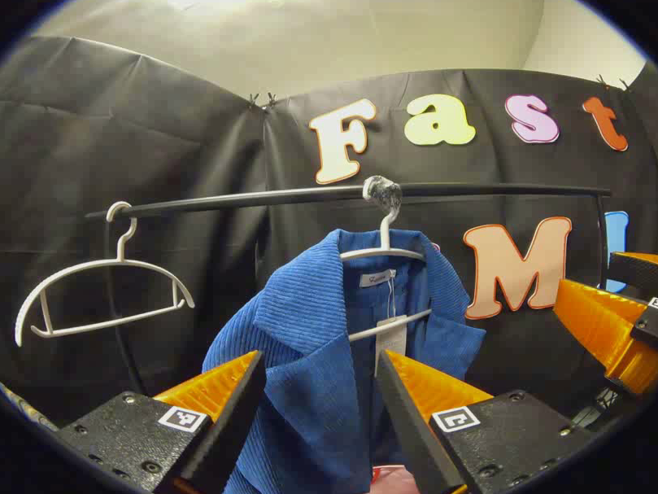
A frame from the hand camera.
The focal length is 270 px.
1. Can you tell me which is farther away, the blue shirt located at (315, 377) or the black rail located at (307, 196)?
Looks like the black rail.
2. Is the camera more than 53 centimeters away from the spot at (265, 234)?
yep
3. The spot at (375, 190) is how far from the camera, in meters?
It's 0.263 meters away.
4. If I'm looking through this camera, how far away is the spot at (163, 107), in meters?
Maybe 0.541 meters.
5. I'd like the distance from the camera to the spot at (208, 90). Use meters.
Around 0.701 meters.
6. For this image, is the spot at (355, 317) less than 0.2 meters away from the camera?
nope
